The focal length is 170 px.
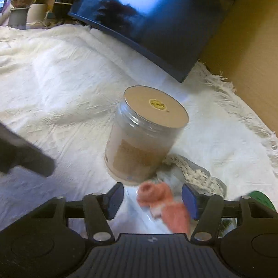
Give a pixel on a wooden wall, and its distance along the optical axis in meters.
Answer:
[277,59], 0.237 meters

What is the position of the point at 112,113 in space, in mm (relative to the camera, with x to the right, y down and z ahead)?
(-44, -42, 283)

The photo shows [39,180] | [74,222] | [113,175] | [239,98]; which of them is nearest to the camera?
[74,222]

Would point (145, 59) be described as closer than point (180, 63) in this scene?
No

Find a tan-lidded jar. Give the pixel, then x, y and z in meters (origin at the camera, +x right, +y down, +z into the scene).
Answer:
(148, 133), at (0.009, -0.005, 0.159)

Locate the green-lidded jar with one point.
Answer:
(263, 199)

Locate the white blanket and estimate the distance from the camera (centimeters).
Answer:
(59, 101), 24.6 centimeters

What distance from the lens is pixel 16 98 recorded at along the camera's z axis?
0.243 meters

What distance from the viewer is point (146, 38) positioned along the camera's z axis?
1.044 feet

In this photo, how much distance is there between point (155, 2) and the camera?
27.8 centimetres

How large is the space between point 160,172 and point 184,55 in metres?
0.207

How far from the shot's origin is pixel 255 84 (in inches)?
11.30

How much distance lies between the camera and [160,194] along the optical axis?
0.176 meters

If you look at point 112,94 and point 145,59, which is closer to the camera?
point 112,94

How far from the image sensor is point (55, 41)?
1.228ft

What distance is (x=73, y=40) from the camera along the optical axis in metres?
0.411

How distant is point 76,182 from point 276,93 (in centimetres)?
39.0

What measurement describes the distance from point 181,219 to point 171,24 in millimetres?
326

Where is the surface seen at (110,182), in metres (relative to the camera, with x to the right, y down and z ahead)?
(-0.035, 0.053, 0.200)

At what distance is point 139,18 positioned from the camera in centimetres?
31.9

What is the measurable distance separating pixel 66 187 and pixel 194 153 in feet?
0.702

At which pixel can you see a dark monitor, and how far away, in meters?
[150,23], 0.301 meters
